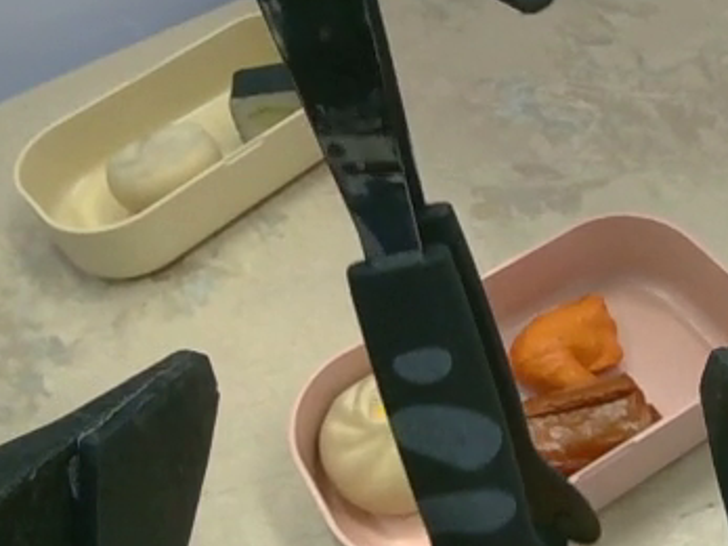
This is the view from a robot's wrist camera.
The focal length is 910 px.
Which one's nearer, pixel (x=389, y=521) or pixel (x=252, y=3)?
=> Pixel (x=389, y=521) is nearer the lens.
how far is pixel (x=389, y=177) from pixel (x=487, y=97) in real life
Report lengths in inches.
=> About 15.2 in, straight-line.
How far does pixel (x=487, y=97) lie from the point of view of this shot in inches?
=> Roughly 20.7 in from the viewpoint.
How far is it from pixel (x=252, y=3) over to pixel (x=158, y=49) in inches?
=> Estimated: 2.9 in.
